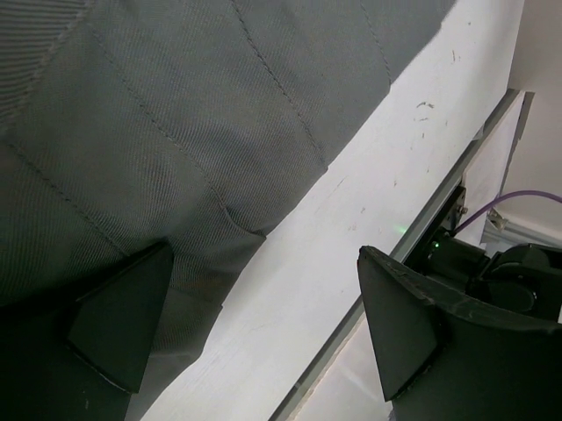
At what distance from the camera does the spot at pixel (424,150) appear in millimetres? Use a full sentence.
The depth of the spot at pixel (424,150) is 332 mm.
Is the thin metal rail at (415,232) nearer than 300 mm to the camera or not? Write 1 for yes and 0 for no.
0
what is distance of the spot at pixel (374,407) to the camera
(Unit: millimetres) Use a full sentence.
As far as I can tell, the spot at pixel (374,407) is 609 mm from the camera.
